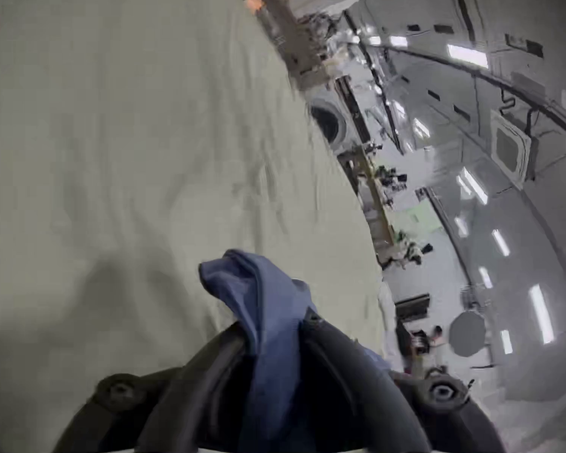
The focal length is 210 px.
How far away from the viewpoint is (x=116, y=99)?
0.109 m

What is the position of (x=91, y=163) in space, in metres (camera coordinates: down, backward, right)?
(-0.037, -0.094, -0.118)

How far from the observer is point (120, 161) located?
0.373 feet

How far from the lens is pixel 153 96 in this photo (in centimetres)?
14.2

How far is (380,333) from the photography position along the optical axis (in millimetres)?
793

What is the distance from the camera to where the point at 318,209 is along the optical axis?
1.647ft

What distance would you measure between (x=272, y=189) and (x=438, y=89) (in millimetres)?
10015

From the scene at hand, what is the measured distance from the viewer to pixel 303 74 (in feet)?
4.546

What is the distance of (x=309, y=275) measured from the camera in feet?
1.156

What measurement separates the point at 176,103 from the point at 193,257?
0.145 metres

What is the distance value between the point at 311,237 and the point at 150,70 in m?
0.362

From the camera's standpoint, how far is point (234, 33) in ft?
1.138

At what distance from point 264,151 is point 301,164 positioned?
177mm

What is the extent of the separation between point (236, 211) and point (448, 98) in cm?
988.1

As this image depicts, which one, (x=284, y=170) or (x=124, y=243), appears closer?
(x=124, y=243)

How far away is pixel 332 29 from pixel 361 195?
4.091 m

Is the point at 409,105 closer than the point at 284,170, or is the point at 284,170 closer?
the point at 284,170

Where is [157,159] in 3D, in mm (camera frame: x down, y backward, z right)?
(-51, -144, -98)

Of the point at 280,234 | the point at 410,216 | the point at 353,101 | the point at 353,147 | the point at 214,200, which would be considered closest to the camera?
the point at 214,200

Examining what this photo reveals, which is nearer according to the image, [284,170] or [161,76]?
[161,76]

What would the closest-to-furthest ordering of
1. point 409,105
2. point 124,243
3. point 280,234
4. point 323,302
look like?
point 124,243 → point 280,234 → point 323,302 → point 409,105

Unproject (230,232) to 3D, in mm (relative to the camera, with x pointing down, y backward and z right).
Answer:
(6, -207, -52)
